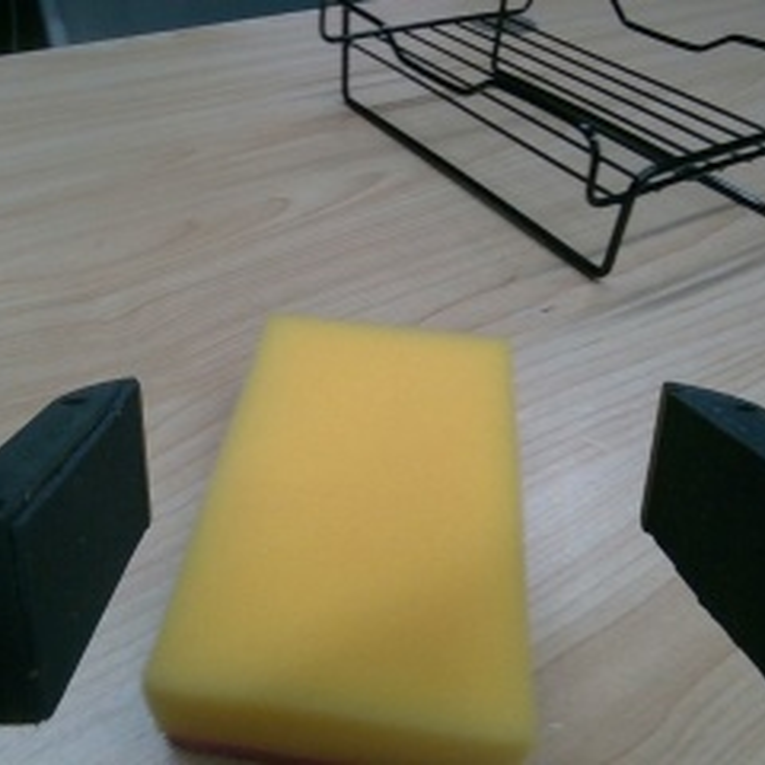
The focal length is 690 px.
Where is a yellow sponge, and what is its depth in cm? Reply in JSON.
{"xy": [342, 645], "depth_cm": 12.7}
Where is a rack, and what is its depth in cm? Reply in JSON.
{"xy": [616, 129], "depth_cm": 36.6}
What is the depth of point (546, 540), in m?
0.181
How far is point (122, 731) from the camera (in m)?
0.145
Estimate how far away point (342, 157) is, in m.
0.336
